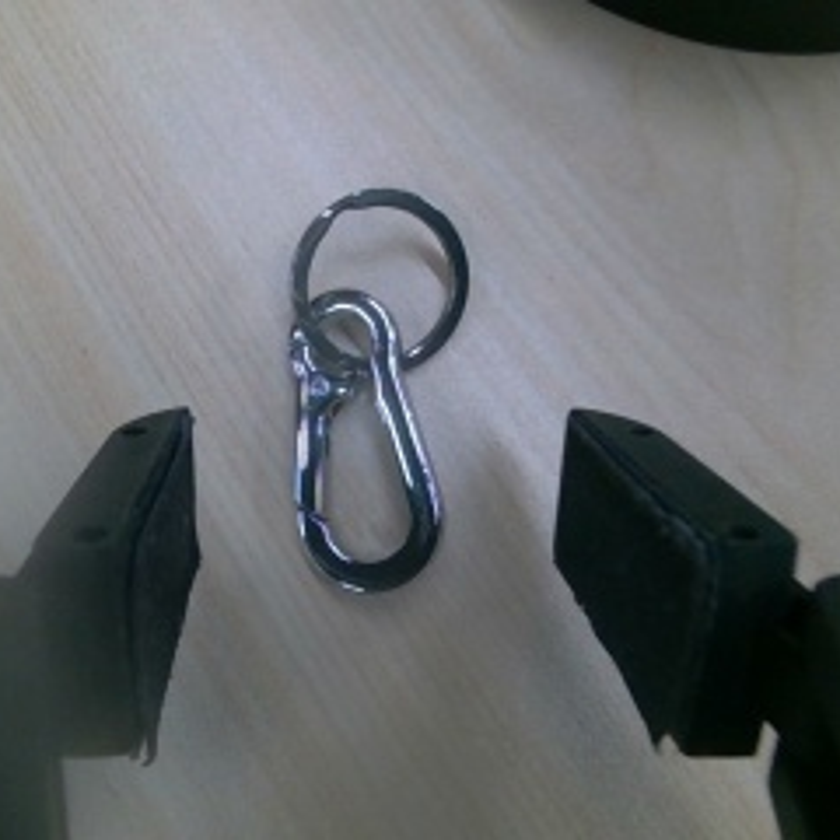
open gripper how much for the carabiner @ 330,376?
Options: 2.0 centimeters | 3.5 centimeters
2.0 centimeters
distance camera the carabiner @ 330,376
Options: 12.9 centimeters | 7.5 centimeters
12.9 centimeters
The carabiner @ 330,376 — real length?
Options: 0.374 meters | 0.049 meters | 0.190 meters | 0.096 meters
0.049 meters
